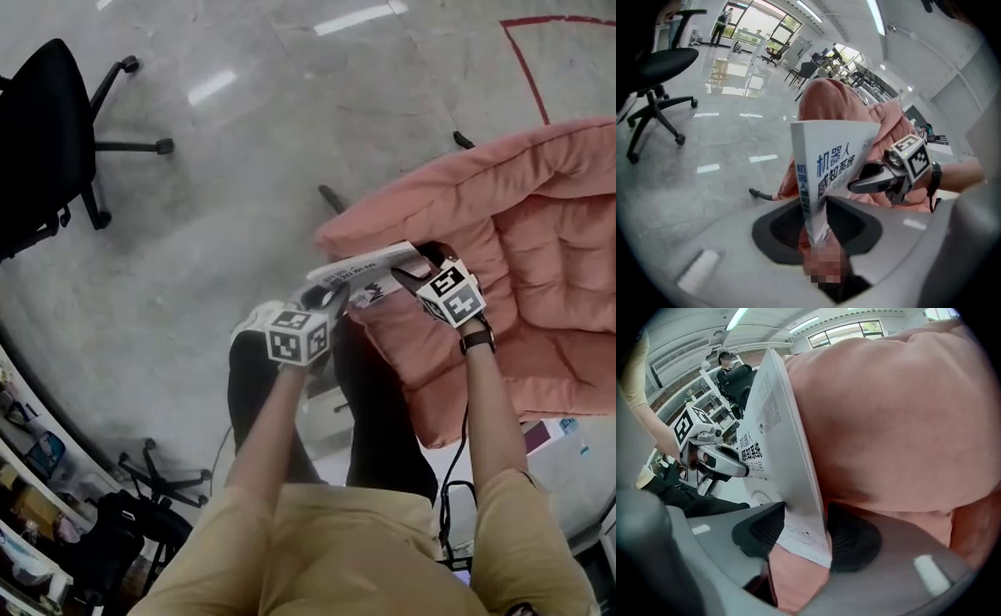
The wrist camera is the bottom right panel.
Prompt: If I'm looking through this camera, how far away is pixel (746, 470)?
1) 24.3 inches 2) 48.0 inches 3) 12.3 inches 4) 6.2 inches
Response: 4

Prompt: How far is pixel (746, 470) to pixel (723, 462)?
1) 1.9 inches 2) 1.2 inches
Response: 1

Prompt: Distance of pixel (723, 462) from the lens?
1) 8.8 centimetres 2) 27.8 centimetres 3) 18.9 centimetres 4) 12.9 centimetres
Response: 4

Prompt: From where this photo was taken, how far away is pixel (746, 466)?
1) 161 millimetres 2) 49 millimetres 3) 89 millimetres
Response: 1

